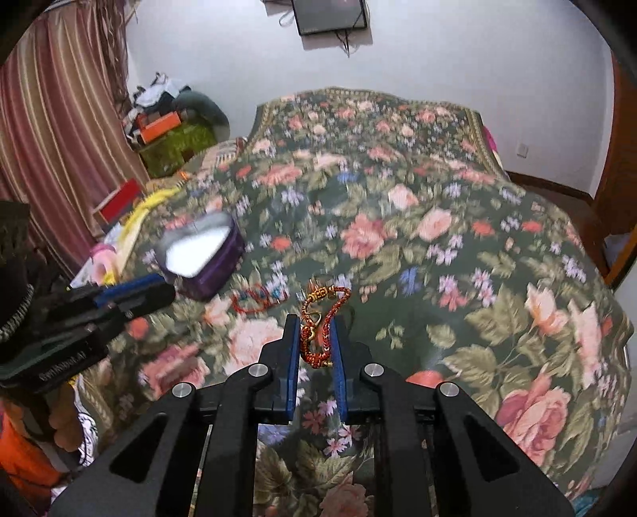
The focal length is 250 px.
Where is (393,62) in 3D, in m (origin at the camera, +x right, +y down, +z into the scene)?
(0.478, -1.155, 1.005)

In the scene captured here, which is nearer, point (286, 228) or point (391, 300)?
point (391, 300)

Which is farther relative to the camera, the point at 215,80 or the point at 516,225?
the point at 215,80

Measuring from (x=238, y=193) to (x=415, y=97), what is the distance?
55.40 inches

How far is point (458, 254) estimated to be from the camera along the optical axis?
0.148 metres

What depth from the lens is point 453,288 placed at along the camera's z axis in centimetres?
12.9

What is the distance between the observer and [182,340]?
0.190m

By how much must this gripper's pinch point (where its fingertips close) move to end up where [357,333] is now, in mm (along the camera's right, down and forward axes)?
(30, 10, 26)

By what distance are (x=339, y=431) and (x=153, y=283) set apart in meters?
0.150

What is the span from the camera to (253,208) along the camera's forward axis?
11.77 inches

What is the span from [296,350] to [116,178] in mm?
1990

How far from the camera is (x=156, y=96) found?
1.112 meters

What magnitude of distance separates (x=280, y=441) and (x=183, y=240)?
0.235 metres

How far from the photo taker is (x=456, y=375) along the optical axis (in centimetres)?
9.7

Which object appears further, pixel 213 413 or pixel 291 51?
pixel 291 51

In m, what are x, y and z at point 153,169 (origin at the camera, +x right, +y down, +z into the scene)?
(-1.166, -0.695, 1.467)

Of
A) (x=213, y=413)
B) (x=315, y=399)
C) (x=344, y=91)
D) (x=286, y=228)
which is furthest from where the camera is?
(x=344, y=91)

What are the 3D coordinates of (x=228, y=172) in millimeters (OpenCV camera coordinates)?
(-144, -160, 397)

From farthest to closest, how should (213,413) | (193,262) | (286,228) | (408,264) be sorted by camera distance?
(286,228), (193,262), (408,264), (213,413)

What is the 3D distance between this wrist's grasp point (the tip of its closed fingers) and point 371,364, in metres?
0.054

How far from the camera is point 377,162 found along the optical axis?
1.139 feet

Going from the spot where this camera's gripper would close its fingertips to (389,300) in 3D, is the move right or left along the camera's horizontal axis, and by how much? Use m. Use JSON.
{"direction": "right", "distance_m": 0.051}

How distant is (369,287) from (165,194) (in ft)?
1.839

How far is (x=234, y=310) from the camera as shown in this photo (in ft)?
0.680

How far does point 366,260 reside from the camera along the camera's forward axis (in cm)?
21.5

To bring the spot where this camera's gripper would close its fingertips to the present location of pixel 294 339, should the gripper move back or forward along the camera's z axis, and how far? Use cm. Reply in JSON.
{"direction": "back", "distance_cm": 2.8}

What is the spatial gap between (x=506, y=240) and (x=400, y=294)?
98 mm
